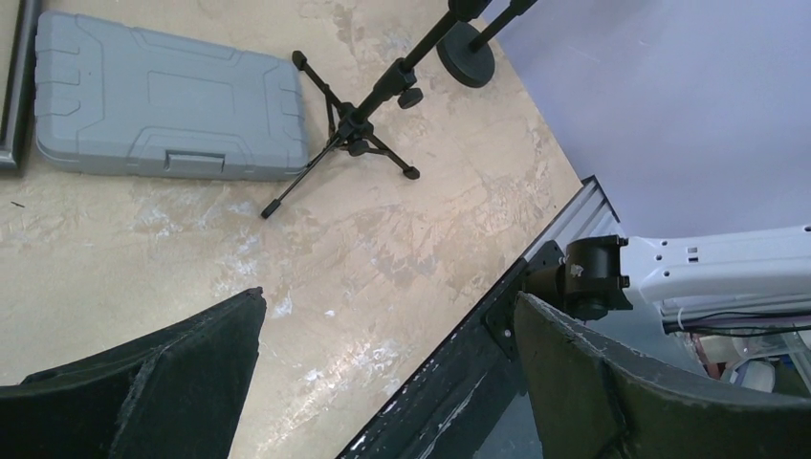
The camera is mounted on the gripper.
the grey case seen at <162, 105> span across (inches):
4.8
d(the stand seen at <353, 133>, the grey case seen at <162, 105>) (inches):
6.4
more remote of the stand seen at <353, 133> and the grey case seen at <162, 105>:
stand
